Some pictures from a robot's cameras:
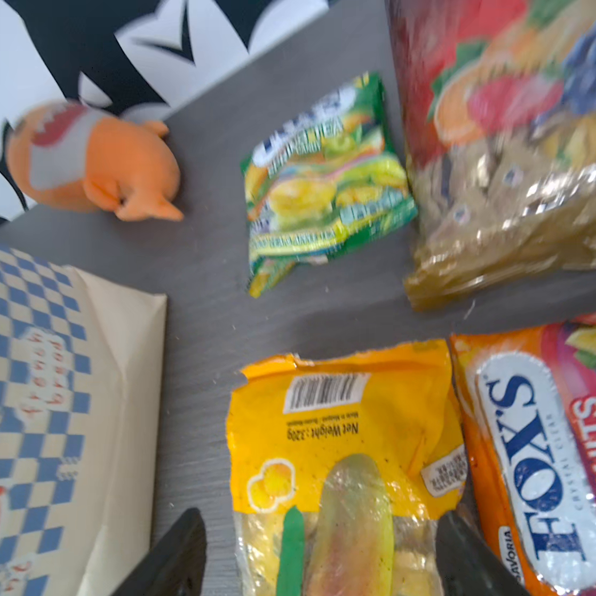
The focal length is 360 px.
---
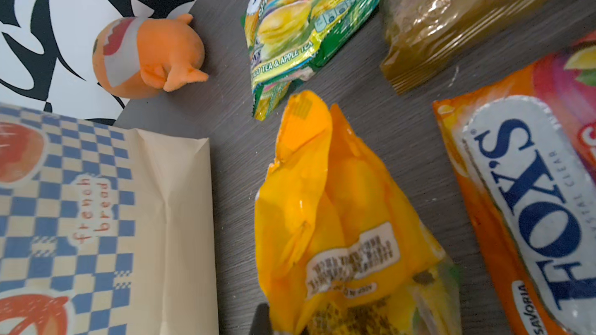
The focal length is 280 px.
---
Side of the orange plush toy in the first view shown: left.
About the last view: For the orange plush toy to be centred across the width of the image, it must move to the right.
